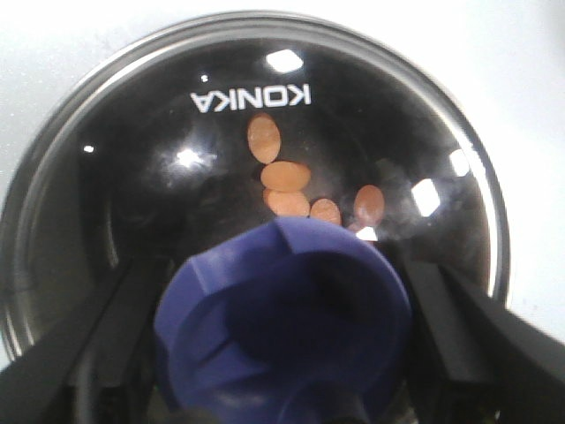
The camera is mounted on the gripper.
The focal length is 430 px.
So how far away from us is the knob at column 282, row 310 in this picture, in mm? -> 93 mm
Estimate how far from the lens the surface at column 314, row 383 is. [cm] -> 9.2 cm
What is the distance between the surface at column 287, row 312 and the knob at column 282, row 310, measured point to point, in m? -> 0.001 m
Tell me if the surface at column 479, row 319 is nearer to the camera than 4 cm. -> No
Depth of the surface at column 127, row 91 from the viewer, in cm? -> 13.2 cm
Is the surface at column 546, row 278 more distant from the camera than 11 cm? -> Yes
